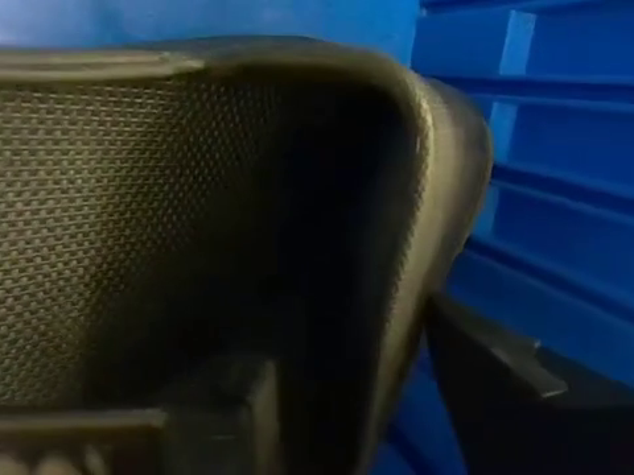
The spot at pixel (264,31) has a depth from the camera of 161 millimeters.
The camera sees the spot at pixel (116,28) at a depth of 139 millimeters.
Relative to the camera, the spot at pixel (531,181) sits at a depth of 147 millimeters.
